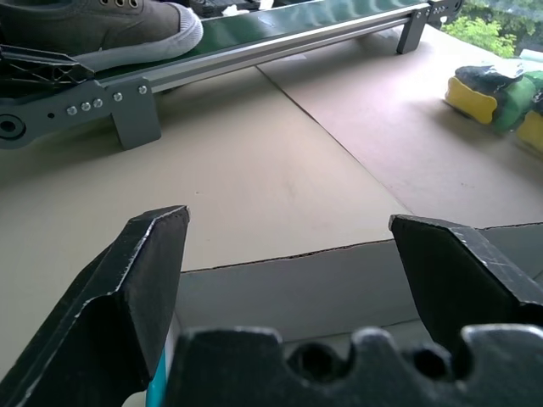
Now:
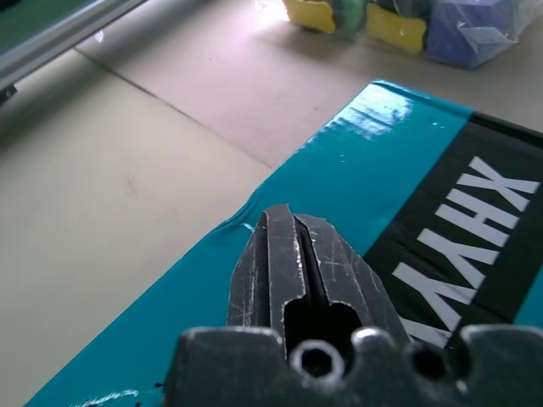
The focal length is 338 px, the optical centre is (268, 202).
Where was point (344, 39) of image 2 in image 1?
[493, 132]
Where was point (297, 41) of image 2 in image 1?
[448, 119]
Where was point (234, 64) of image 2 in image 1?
[389, 120]
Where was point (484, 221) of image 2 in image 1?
out of view
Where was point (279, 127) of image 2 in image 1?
[427, 188]
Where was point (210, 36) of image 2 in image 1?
[369, 90]
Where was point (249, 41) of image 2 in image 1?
[404, 106]
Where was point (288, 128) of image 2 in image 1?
[435, 191]
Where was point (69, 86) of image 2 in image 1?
[244, 90]
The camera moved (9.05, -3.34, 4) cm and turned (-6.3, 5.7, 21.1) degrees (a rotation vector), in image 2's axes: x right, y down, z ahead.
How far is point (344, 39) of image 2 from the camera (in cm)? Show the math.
Same point in image 1: (493, 132)
Lens distortion: small
Without the rotation = (493, 132) rotated by (6.3, -5.7, -21.1) degrees = (411, 28)
Disparity in x = 411 - 344 = 67 px
Pixels from centre = 411 - 268 = 143 px
Depth = (focal length * move right - pixels from centre * move ahead) / disparity = (338 * 9.05 - 143 * 4) / 67 = (3058.9 - 572) / 67 = 2486.9 / 67 = 37.1 cm
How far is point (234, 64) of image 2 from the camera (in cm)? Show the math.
Same point in image 1: (389, 120)
Lens distortion: small
Without the rotation = (389, 120) rotated by (6.3, -5.7, -21.1) degrees = (312, 50)
Disparity in x = 312 - 234 = 78 px
Pixels from centre = 312 - 268 = 44 px
Depth = (focal length * move right - pixels from centre * move ahead) / disparity = (338 * 9.05 - 44 * 4) / 78 = (3058.9 - 176) / 78 = 2882.9 / 78 = 37.0 cm
